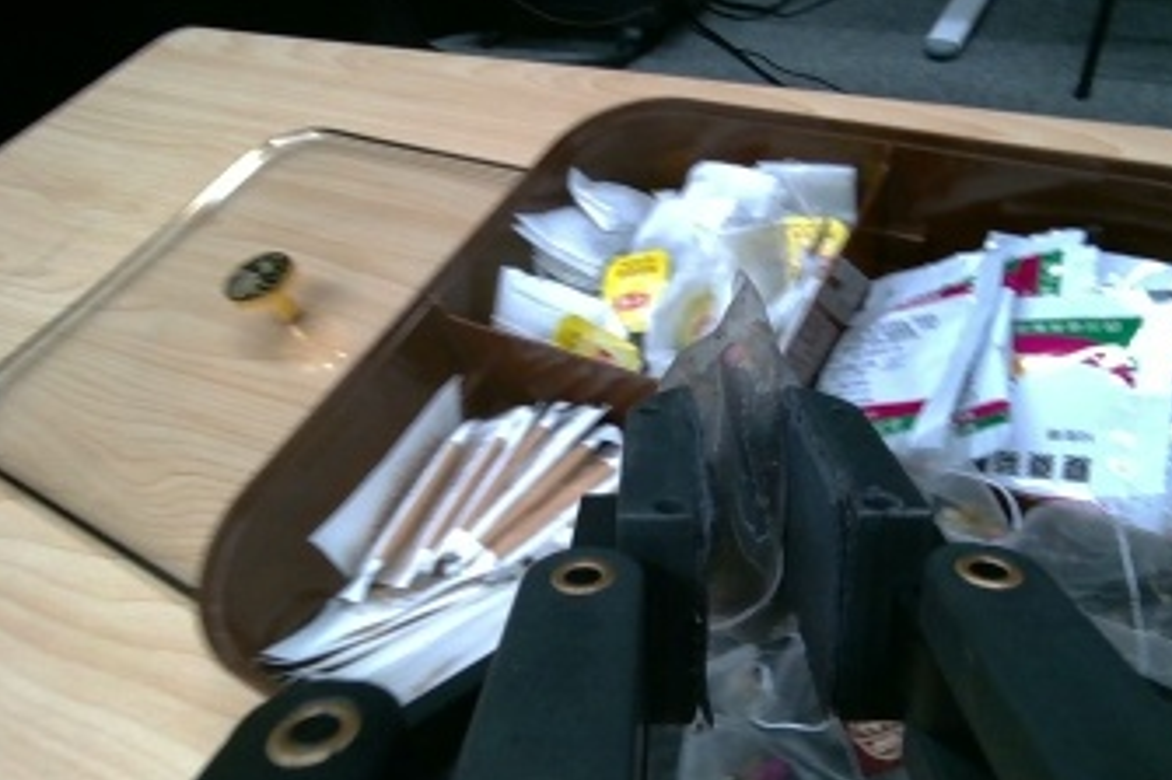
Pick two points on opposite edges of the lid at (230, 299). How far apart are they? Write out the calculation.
Real span ≈ 25.3 cm
Opposite edges: (65, 511), (358, 137)
Span in the image = √((358 − 65)² + (511 − 137)²) = 475 px
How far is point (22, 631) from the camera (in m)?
0.28
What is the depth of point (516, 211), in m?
0.29
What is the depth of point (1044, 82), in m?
1.36
